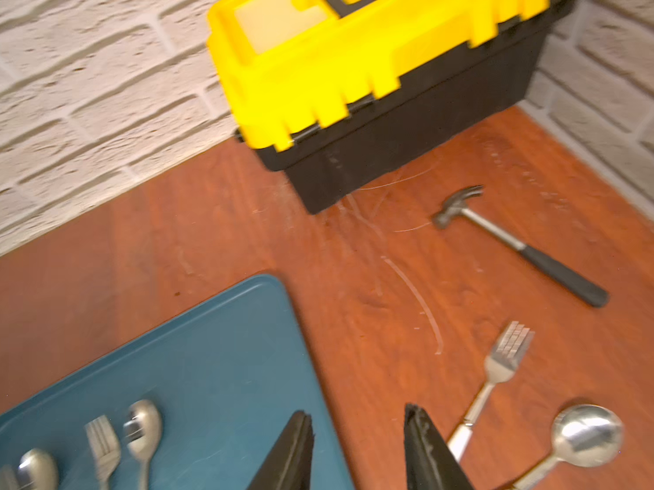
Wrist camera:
1. If the photo is cropped starting at the lower edge, would the spoon at (587, 431) be removed before the hammer at (587, 290)?
yes
2. Scanning the photo from top to bottom, do you reach the hammer at (587, 290) after the spoon at (587, 431)?
no
3. From the camera's view, which side of the gripper is the fork at (502, 361) on, left or right?
right
4. If someone wants to set a spoon beside the hammer at (587, 290) on the side opposite the gripper, which side, right or left, in the camera's view should they use?
right
